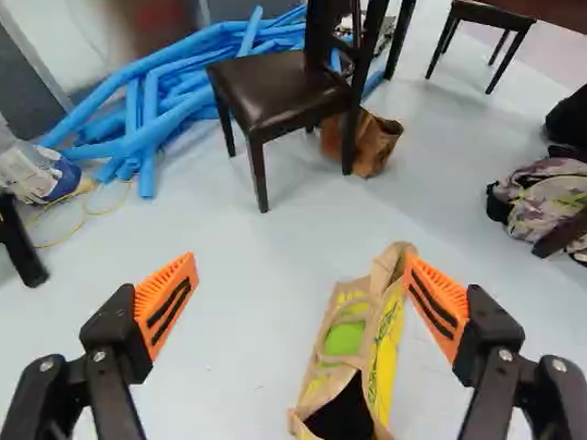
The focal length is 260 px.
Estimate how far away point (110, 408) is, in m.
0.086
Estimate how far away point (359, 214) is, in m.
1.099
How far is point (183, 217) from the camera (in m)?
1.073
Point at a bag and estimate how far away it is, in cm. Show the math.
Position in the image: (547, 191)
Opposite edges: (500, 222), (584, 163)
Size in pixels = √((584 − 500)² + (222 − 163)²) = 103 px
Real size ≈ 34.9 cm
Depth = focal length × real size ÷ size in pixels = 260 × 34.9 ÷ 103 = 88.1 cm
